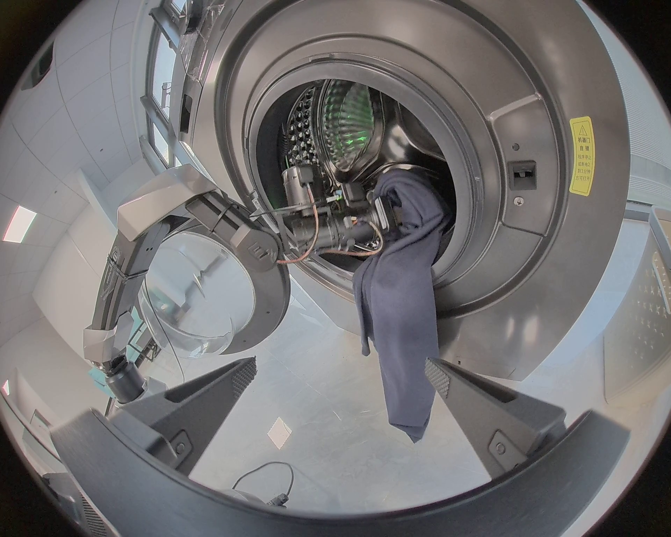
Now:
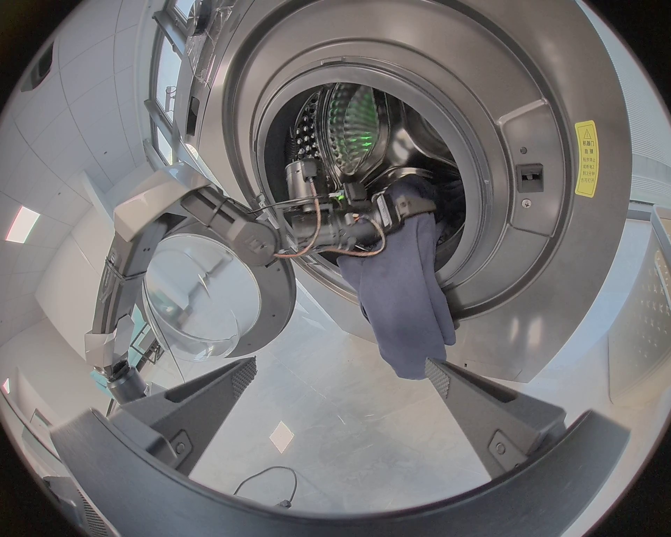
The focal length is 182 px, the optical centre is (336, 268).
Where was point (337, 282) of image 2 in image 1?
[332, 280]
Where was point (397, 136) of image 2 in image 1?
[392, 132]
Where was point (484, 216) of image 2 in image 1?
[475, 214]
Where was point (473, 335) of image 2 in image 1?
[467, 333]
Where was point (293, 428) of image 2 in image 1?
[290, 424]
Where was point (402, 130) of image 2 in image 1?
[396, 127]
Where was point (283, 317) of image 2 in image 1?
[278, 314]
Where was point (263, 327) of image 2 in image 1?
[257, 324]
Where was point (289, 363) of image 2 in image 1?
[285, 360]
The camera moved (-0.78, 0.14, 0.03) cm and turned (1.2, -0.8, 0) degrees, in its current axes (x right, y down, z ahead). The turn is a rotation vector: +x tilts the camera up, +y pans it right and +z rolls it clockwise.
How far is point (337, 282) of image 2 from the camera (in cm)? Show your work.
In image 1: (332, 280)
Lens distortion: small
Corrected for the turn = (332, 280) rotated by (-1.2, 0.8, 0) degrees = (335, 284)
Disparity in x = 335 - 337 = -2 px, too small to triangulate
Depth by eye: about 40.1 cm
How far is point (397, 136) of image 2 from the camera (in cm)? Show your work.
In image 1: (392, 132)
Lens distortion: too large to triangulate
Depth by eye: about 33.6 cm
